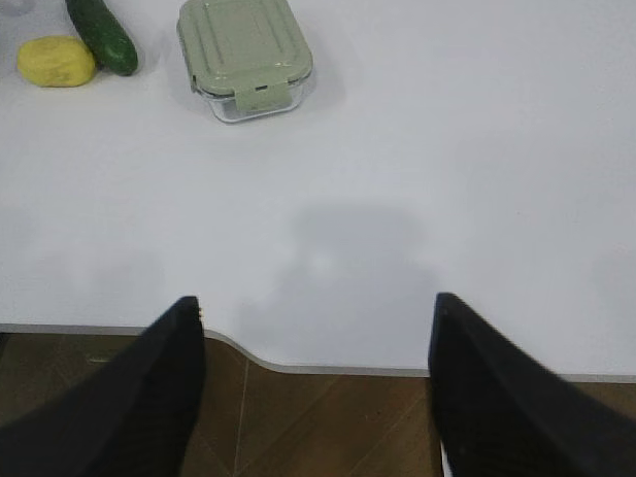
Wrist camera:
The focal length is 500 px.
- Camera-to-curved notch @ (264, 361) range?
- About 0.344 metres from the camera.
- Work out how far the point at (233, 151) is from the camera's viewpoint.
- Looks like 0.444 metres.
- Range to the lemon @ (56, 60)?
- The depth is 0.468 metres.
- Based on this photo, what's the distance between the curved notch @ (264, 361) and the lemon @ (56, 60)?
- Close to 0.345 metres.
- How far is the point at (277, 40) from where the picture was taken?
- Maybe 0.440 metres.
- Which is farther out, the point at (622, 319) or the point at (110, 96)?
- The point at (110, 96) is deeper.
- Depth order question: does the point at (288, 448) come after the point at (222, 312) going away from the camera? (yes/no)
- Yes
